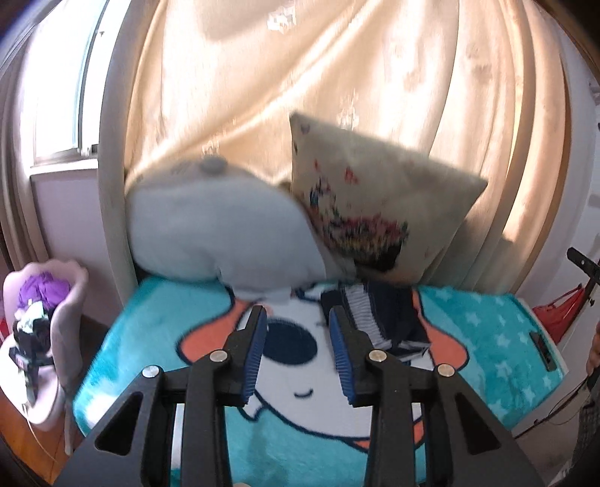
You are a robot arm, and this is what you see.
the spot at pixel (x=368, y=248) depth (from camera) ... 41.1 centimeters
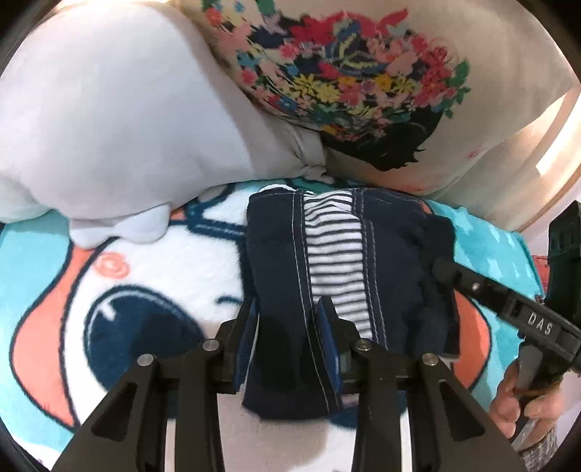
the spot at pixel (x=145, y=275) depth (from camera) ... 14.0 centimeters
